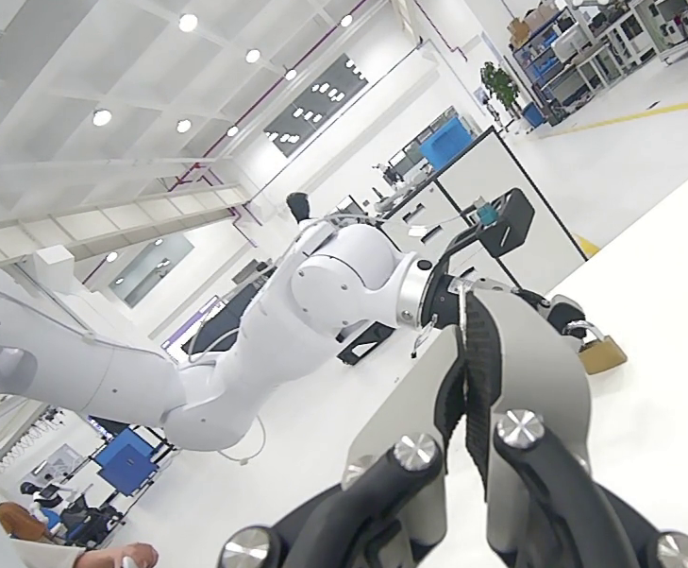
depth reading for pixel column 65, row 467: 5.55 m.
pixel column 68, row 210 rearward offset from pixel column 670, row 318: 5.96 m.
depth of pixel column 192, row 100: 6.47 m.
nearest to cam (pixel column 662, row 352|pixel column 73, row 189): Pixel column 662, row 352.
